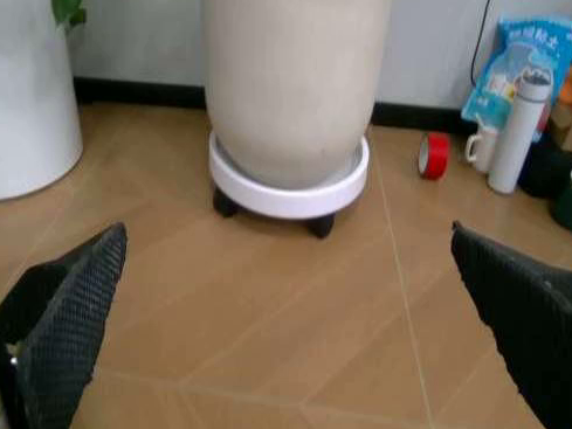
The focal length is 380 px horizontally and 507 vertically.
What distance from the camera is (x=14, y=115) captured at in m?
0.793

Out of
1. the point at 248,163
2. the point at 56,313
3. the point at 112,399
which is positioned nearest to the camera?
the point at 56,313

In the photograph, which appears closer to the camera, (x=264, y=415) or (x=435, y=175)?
(x=264, y=415)

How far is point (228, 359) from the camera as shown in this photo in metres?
0.629

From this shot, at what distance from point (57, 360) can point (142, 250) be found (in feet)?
2.533

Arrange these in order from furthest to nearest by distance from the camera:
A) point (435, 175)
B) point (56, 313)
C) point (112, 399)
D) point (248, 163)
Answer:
point (435, 175) > point (248, 163) > point (112, 399) > point (56, 313)

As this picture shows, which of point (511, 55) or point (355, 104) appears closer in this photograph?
point (355, 104)

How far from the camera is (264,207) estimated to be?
78.6cm

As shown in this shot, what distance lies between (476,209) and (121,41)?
110.2 centimetres

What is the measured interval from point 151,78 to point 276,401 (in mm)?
956

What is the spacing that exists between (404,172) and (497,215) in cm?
23.7

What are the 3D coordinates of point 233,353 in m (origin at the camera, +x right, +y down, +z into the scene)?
(-0.091, 0.179, 0.639)

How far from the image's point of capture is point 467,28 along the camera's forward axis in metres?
1.131

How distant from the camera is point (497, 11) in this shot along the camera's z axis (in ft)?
3.634

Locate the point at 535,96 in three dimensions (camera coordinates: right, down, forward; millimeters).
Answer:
(567, -202, 930)

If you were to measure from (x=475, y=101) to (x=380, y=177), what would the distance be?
30.3cm

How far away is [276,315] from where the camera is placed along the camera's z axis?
70.4cm

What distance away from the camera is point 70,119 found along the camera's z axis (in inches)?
37.91

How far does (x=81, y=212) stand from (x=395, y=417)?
0.750 meters

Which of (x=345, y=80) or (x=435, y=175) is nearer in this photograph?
(x=345, y=80)

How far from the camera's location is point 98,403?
0.552 metres

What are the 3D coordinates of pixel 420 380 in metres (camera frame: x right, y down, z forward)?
(0.217, 0.203, 0.633)

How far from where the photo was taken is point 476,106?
108.4 centimetres
